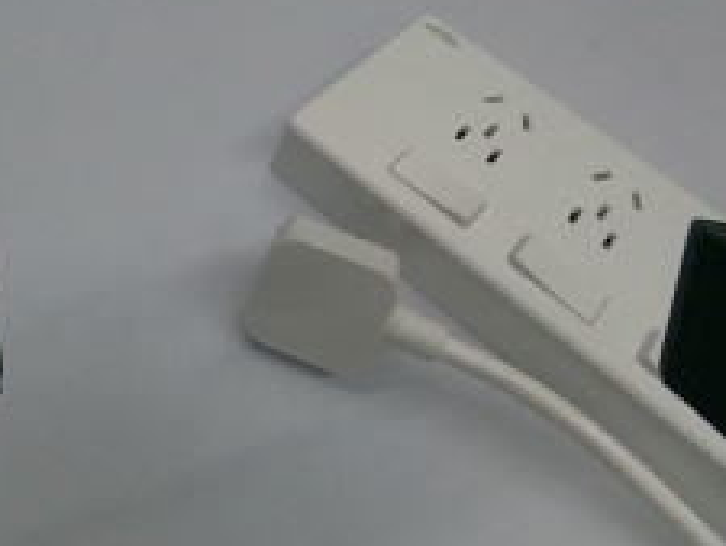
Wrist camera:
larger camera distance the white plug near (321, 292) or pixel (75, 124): pixel (75, 124)
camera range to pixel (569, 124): 247 mm
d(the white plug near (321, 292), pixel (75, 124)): 103 mm
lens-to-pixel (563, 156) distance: 237 mm
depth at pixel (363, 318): 183 mm
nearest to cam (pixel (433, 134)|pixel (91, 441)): pixel (91, 441)
